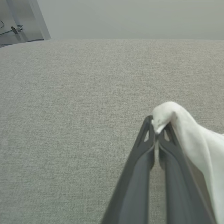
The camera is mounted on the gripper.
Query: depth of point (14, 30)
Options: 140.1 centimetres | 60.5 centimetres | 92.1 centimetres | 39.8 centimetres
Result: 140.1 centimetres
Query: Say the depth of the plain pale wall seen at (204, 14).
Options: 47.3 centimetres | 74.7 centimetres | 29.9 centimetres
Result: 47.3 centimetres
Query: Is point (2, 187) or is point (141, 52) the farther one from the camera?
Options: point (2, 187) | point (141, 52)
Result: point (141, 52)
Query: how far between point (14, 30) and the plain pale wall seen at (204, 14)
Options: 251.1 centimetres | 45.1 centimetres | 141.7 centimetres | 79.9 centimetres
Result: 141.7 centimetres
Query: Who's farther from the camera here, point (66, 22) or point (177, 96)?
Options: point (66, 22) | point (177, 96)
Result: point (66, 22)
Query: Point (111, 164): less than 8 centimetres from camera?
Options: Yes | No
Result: No
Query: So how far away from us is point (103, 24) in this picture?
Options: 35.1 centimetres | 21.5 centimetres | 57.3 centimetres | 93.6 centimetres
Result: 57.3 centimetres
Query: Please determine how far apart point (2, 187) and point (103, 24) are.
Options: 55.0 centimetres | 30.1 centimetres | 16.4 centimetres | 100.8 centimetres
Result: 55.0 centimetres
